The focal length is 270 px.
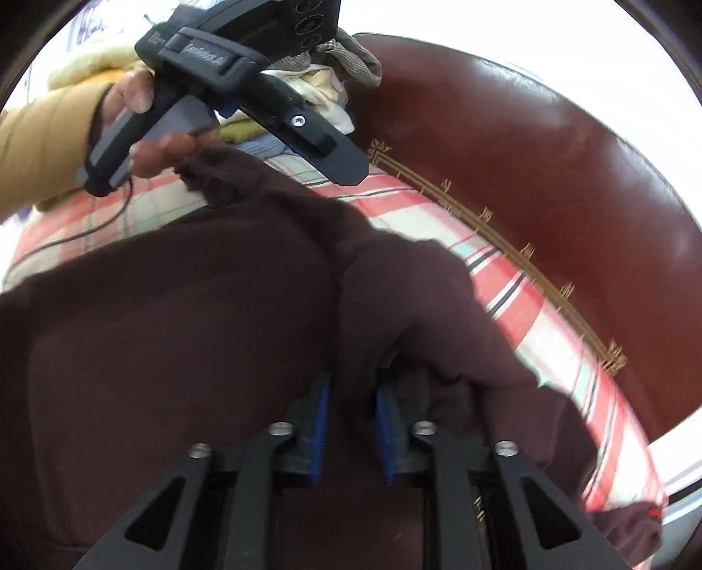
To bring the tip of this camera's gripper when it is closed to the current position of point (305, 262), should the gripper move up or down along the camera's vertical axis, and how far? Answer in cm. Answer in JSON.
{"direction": "up", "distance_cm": 6.6}

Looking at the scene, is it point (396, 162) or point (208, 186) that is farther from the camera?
point (396, 162)

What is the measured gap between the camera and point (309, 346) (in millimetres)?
153

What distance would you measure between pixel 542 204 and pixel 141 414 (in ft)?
1.34

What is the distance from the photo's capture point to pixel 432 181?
34.8cm

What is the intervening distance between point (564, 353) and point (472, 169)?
25.2 cm

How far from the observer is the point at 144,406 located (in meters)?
0.10

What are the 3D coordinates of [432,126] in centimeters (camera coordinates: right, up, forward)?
(11.4, 25.2, 30.8)

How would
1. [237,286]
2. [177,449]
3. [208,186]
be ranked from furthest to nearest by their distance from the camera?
[208,186] → [237,286] → [177,449]

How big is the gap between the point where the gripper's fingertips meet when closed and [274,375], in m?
0.04

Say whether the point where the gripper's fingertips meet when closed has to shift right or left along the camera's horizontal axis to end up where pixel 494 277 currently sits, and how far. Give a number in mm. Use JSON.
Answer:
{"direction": "right", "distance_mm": 155}

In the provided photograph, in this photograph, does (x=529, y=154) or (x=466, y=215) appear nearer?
(x=529, y=154)

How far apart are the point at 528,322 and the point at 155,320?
0.32m

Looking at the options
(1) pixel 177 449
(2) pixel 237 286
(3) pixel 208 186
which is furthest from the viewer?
(3) pixel 208 186

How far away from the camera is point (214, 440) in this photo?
0.11 meters

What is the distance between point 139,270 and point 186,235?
0.153 ft

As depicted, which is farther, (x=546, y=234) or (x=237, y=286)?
(x=546, y=234)

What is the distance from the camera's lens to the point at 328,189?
11.84 inches

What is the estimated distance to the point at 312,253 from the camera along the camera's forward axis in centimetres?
19.4

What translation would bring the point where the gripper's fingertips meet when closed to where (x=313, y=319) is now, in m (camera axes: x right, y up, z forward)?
(-0.024, 0.027, 0.034)

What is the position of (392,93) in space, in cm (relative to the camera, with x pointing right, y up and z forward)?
(6.4, 33.1, 32.2)

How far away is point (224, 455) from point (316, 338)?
0.10 meters

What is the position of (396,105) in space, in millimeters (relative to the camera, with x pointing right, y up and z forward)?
(69, 308, 328)

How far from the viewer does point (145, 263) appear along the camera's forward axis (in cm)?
15.3

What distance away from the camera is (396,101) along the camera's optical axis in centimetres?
32.6

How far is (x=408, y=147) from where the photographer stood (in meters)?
0.35

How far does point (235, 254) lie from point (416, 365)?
14.3 centimetres
